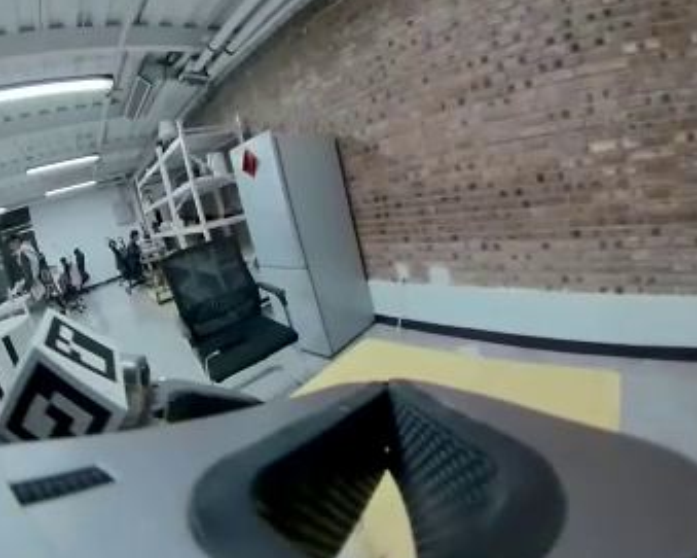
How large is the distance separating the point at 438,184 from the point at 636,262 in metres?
1.084

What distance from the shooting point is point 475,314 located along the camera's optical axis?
1.789 m

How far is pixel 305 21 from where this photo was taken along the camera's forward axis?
5.692 feet

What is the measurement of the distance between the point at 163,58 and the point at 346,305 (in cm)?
293.3

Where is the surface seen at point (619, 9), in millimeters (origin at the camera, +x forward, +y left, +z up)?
(659, -1072, 1047)

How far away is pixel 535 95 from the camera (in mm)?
1075

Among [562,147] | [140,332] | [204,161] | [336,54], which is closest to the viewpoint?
[562,147]

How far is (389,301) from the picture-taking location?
87.48 inches

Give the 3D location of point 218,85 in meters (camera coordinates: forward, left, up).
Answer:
(2.762, 1.413, 1.941)

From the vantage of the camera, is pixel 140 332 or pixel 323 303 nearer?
pixel 323 303

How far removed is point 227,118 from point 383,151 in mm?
2018

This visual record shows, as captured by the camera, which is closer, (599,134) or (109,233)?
(599,134)

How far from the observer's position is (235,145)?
2939mm

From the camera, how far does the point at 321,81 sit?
1855 mm

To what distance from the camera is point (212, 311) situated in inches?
66.80

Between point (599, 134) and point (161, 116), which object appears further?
point (161, 116)

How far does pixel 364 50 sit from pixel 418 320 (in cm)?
179.0

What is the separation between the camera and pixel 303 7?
169.4 centimetres

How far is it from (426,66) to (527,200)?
885mm

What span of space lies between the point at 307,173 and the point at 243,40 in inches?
50.39

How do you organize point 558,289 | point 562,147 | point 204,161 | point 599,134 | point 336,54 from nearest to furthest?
point 599,134 → point 562,147 → point 558,289 → point 336,54 → point 204,161

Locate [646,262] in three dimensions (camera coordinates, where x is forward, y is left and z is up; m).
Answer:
(1.030, -1.329, 0.019)

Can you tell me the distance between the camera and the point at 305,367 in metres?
2.024
